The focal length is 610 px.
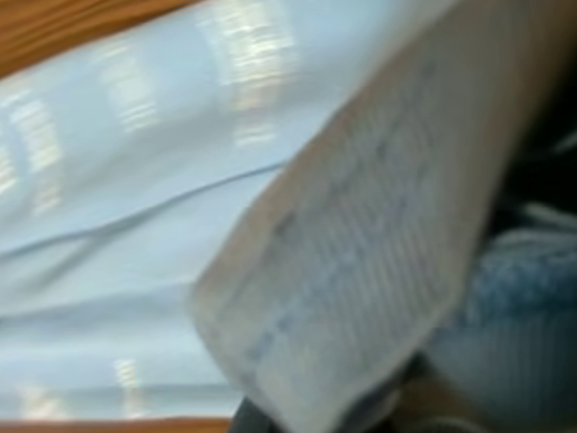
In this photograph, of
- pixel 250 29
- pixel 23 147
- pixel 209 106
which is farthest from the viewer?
pixel 23 147

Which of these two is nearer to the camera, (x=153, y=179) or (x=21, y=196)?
(x=153, y=179)

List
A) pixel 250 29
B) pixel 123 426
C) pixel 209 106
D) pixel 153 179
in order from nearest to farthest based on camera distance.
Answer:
pixel 250 29, pixel 209 106, pixel 153 179, pixel 123 426

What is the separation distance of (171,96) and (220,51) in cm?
3.1

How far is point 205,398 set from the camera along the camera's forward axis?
0.31 m

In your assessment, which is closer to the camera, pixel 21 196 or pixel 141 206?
pixel 141 206

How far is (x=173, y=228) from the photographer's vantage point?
0.28m

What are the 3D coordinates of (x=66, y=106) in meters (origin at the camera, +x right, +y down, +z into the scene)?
(-0.100, -0.050, 0.277)

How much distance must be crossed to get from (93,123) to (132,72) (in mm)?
35

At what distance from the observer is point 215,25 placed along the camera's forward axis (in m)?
0.23

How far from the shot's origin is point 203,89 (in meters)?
0.24

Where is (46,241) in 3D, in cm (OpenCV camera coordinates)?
(-12.2, 1.2, 31.2)

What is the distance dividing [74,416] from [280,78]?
250 millimetres

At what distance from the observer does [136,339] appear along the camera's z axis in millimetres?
316

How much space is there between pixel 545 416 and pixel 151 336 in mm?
185

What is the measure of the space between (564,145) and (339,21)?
0.09 m

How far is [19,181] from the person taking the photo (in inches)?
11.99

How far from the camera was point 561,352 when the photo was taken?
0.22m

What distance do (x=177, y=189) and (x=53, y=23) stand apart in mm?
91

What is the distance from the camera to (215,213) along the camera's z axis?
26.3 cm

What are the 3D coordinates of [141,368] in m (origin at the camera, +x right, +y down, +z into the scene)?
(-0.076, 0.078, 0.323)

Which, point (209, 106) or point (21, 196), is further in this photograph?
point (21, 196)

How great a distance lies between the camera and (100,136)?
0.902 feet
